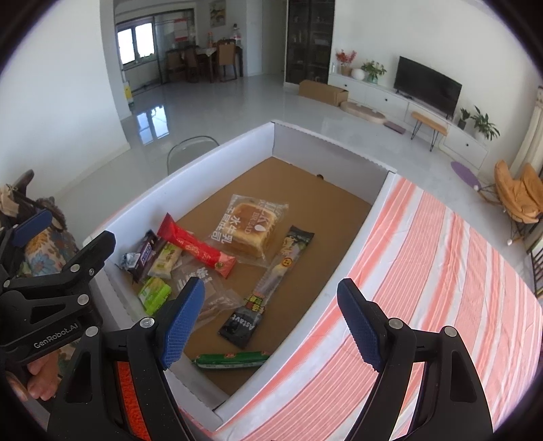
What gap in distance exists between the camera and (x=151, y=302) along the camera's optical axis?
0.247 meters

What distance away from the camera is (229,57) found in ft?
9.345

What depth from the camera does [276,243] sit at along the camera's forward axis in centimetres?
34.1

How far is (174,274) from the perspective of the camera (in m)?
0.284

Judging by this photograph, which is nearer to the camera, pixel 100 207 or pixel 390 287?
pixel 390 287

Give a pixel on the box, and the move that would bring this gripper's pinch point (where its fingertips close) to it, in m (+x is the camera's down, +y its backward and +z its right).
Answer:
[217,160], offset (-0.158, -0.243, -0.097)

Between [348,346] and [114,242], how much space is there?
29.5 cm

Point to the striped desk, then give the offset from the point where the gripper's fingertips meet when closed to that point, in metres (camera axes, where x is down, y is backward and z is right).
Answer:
(441, 271), offset (0.056, -0.173, 0.342)

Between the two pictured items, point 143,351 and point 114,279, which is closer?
point 143,351

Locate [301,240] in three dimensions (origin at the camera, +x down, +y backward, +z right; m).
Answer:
(0.026, -0.341, 0.054)

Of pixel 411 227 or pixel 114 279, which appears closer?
pixel 114 279

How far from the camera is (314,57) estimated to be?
7.400 feet

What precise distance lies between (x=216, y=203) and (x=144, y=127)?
87.79 inches

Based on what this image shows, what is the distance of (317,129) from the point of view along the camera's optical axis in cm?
179.3

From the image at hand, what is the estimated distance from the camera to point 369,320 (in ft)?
0.248

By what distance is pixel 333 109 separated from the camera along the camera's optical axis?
221.3cm

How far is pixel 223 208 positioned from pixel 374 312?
1.131 ft

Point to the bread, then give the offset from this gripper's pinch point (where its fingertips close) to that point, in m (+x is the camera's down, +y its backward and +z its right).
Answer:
[249,225], offset (-0.036, -0.178, -0.029)

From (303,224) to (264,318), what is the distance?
0.180 m

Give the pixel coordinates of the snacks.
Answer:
(191, 261)

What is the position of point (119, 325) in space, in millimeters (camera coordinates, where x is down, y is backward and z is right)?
(102, -153, -150)
